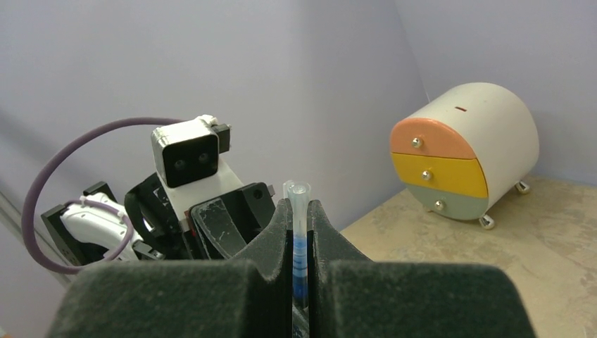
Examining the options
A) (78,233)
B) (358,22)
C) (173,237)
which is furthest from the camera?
(358,22)

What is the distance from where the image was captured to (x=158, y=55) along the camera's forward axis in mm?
675

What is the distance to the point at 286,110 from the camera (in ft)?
2.57

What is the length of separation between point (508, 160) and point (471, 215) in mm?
127

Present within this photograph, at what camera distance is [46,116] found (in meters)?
0.63

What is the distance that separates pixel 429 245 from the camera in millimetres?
641

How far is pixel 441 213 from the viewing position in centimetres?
66.7

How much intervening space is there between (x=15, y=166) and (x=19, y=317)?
13.68 inches

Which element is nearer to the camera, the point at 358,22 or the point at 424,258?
the point at 424,258

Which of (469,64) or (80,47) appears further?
(469,64)

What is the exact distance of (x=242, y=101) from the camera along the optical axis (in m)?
0.75

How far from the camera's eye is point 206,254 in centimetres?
21.6

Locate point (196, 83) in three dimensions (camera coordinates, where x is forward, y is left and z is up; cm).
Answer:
(70.9, 25.3, 21.0)

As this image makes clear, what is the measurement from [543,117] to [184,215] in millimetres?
710

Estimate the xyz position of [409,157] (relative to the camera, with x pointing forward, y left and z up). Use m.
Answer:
(0.650, -0.225, 0.034)

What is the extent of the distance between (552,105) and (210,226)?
68.8 centimetres

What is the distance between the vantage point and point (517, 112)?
0.55 m
